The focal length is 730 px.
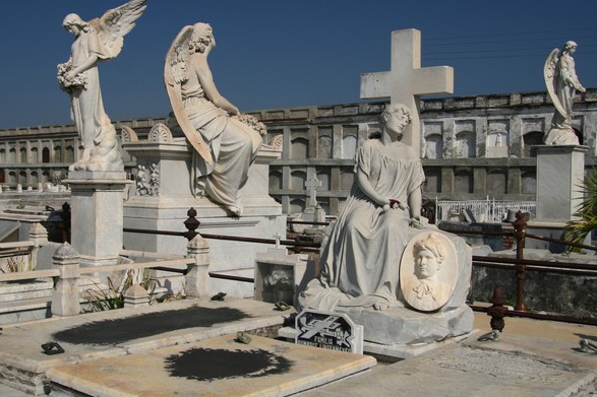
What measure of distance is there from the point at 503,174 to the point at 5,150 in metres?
47.4

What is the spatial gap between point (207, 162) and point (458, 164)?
31295 mm

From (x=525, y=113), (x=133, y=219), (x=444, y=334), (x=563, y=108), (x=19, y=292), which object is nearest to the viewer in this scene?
(x=444, y=334)

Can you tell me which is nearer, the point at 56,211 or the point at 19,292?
the point at 19,292

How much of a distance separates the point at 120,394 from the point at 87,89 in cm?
654

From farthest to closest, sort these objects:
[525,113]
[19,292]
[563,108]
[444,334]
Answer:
1. [525,113]
2. [563,108]
3. [19,292]
4. [444,334]

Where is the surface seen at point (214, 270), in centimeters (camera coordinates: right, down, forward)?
(-129, 110, 1112)

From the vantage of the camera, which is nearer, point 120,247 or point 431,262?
point 431,262

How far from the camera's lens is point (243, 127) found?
1156cm

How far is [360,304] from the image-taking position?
22.6 ft

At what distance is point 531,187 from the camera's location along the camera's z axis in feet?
124

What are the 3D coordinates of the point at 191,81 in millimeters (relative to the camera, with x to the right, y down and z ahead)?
(-1655, -1813, 11289)

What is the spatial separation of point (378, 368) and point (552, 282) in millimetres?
5044

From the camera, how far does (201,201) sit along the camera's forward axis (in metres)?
11.4

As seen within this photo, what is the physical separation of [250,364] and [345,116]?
40943mm

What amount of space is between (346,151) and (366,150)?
38.2 metres

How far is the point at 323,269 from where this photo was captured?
7500mm

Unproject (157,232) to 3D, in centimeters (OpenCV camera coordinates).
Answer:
(-201, 48, 1033)

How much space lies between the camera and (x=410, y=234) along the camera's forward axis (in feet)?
23.5

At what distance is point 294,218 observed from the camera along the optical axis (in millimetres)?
28584

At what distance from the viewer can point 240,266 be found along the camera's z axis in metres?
11.5

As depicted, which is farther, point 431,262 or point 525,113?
point 525,113

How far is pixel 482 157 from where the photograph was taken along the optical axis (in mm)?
40150
